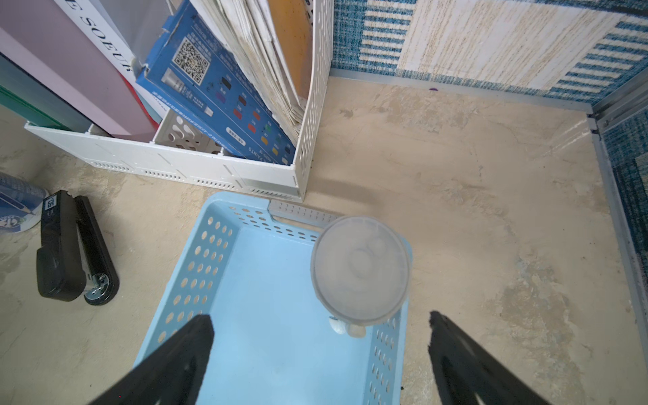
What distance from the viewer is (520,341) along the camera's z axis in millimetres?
260

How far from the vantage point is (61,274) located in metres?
0.24

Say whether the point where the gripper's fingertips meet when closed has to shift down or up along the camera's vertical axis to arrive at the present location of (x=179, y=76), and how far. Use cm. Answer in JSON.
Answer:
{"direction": "up", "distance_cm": 14.9}

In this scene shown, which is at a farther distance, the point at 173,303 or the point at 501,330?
the point at 501,330

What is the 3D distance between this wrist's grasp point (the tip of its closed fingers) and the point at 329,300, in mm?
49

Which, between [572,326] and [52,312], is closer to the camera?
[572,326]

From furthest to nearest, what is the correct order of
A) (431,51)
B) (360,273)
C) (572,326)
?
(431,51) → (572,326) → (360,273)

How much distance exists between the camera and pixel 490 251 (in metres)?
0.29

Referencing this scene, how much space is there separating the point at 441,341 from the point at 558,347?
0.30 m

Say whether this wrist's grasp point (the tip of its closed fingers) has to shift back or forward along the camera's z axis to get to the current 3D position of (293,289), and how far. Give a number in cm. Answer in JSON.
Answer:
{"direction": "forward", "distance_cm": 18.8}

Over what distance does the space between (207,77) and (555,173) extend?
18.41 inches

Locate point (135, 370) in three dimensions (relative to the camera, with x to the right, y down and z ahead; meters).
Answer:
(-0.054, 0.046, 0.066)

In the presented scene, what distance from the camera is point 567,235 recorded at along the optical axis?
0.30 meters

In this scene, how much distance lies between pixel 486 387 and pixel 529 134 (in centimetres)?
42.7

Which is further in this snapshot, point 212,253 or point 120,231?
point 120,231

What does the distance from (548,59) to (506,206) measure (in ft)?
0.77

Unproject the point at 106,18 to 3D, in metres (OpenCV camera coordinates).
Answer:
(-0.184, -0.146, 0.196)

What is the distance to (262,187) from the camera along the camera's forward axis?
11.82 inches

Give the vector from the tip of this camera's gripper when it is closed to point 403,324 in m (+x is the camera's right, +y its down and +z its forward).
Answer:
(0.070, 0.047, 0.098)

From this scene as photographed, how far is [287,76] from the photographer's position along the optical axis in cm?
23.9

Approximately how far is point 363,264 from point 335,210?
0.558 ft

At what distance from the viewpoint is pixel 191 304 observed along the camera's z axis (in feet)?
0.79

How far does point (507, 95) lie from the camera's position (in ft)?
1.26

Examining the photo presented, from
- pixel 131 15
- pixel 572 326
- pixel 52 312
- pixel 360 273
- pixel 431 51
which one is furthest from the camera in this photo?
pixel 431 51

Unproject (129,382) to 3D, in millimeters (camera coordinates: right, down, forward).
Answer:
(-52, 46, 62)

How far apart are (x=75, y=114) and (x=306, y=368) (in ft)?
1.32

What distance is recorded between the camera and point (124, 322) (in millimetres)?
278
